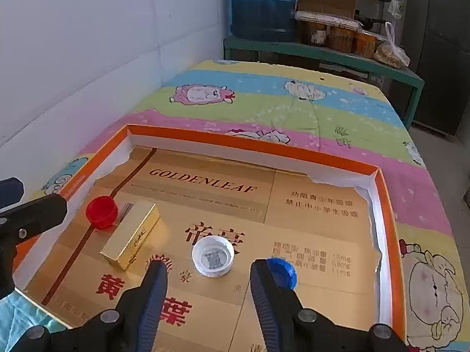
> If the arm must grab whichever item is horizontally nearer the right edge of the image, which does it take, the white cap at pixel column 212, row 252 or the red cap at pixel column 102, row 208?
the white cap
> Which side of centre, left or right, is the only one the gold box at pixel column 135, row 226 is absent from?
right
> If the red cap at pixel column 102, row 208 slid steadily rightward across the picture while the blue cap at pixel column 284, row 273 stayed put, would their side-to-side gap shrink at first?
yes
